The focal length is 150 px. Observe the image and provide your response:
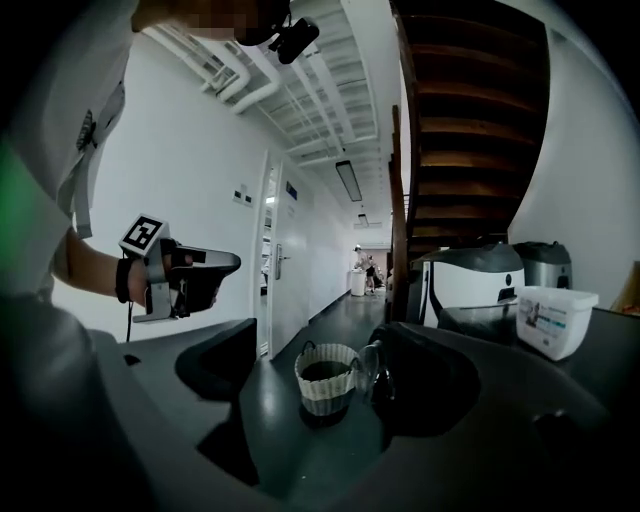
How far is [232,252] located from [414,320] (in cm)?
138.5

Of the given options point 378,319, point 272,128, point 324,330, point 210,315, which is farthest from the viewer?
point 378,319

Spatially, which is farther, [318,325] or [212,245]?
[318,325]

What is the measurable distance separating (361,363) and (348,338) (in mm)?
1288

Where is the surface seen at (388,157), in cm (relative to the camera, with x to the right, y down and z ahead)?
(88.4, -122.0, 168.7)

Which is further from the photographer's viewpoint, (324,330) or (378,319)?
(378,319)

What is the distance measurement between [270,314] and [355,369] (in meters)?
0.879

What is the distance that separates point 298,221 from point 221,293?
1179 millimetres

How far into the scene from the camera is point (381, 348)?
600 mm

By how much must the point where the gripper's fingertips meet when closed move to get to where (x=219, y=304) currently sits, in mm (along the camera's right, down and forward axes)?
(-725, 335, 832)

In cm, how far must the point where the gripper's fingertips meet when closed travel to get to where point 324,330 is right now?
222.8

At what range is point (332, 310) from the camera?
3028 millimetres

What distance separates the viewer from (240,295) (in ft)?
3.690

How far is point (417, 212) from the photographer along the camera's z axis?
1362 mm

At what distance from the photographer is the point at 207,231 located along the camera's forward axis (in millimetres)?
870

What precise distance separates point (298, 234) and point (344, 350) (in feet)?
4.375

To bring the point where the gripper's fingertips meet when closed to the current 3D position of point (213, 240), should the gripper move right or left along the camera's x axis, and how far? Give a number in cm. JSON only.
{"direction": "left", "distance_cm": 73.5}

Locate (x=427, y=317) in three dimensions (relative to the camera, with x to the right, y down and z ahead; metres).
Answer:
(0.590, 0.368, 0.691)

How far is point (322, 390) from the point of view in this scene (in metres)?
0.604

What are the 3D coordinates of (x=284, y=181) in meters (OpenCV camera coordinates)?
(-0.377, -0.723, 1.466)

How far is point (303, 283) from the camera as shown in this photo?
1992 millimetres

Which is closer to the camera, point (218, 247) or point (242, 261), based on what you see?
point (218, 247)

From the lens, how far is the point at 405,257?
1601mm

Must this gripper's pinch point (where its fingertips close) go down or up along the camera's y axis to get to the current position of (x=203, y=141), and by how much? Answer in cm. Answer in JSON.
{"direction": "up", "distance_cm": 81.4}

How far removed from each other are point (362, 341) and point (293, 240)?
1.532 metres

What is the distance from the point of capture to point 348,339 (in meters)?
1.780

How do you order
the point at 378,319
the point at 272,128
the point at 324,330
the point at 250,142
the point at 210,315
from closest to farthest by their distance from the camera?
the point at 210,315 < the point at 250,142 < the point at 272,128 < the point at 324,330 < the point at 378,319
